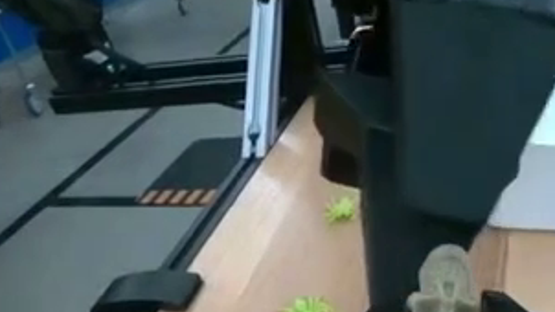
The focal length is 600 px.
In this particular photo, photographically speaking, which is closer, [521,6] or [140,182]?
[521,6]

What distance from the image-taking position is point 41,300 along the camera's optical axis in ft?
6.153

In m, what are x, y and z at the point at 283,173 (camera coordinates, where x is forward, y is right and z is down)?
(0.437, 0.006, 0.013)

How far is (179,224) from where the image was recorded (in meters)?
2.055

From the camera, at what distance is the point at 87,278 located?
1917 mm

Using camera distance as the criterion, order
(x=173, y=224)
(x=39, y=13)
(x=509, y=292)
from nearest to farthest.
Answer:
(x=509, y=292) < (x=39, y=13) < (x=173, y=224)

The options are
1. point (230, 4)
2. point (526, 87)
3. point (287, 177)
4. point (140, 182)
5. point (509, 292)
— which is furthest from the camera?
point (230, 4)

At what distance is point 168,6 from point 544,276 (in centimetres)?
416.7

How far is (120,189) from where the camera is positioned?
241.6cm

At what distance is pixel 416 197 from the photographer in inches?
3.62

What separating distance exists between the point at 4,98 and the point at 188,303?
136.84 inches

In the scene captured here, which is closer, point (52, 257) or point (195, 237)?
point (195, 237)

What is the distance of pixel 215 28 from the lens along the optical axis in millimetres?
3494

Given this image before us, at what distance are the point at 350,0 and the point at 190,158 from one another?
2.352m

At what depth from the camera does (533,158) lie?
28.0cm

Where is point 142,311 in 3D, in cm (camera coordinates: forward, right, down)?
(33.6, -7.3, 8.6)

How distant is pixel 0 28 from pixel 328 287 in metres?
3.489

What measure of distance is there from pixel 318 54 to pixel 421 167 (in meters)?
0.462

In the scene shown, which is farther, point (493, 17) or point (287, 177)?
point (287, 177)

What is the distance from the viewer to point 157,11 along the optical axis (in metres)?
4.128

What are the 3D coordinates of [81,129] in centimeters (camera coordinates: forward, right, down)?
(310.6, -93.4, -11.9)

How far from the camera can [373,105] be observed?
0.148 metres

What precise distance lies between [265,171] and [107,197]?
2034 mm
